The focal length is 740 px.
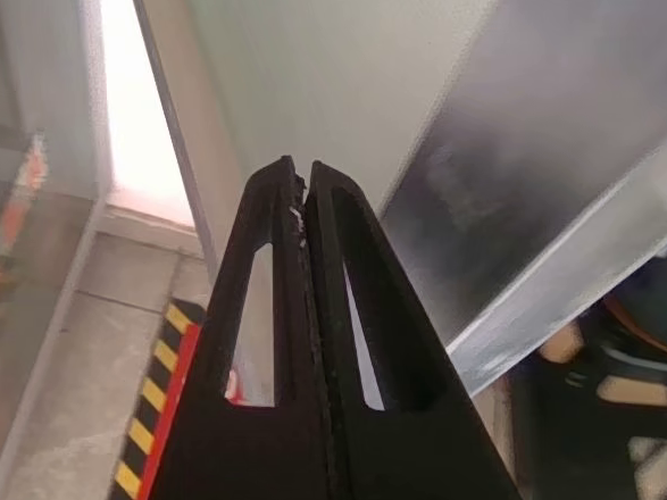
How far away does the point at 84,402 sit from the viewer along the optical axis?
1.280m

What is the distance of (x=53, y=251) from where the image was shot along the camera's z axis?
3.155 ft

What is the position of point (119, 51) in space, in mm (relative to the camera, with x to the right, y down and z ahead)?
(-254, -237, 856)

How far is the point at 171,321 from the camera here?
4.448 feet

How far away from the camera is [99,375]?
130.8 centimetres

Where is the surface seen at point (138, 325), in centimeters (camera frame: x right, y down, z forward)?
(-36.2, 13.9, 135.3)

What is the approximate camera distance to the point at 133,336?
1.361 m

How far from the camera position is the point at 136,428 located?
4.245ft

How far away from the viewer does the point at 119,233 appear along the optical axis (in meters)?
1.204

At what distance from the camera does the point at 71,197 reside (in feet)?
3.203

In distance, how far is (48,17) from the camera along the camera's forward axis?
690 mm
